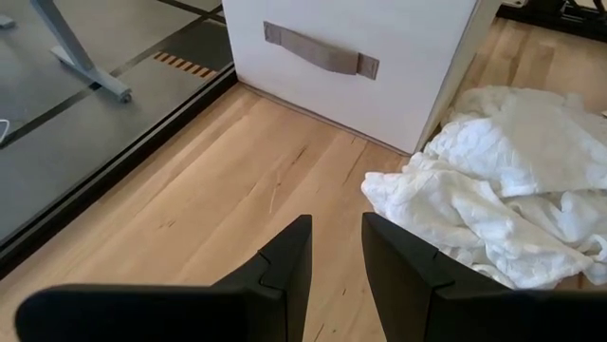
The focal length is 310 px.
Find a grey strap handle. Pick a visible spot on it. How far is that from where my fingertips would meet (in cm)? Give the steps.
Where the fingertips would meet: pixel (334, 228), depth ~ 11.0 cm
Grey strap handle: pixel (321, 49), depth ~ 32.5 cm
Forward = object depth - fingertip depth = 32.5 - 11.0 = 21.5 cm
Right of the fingertips ~ 0.6 cm
Down from the fingertips ~ -15.1 cm
Straight-line distance = sqrt(forward**2 + right**2 + down**2) = sqrt(21.5**2 + 0.6**2 + (-15.1)**2) = 26.3 cm
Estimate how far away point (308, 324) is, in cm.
27.6
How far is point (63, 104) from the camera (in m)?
1.794
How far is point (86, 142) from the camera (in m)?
1.611
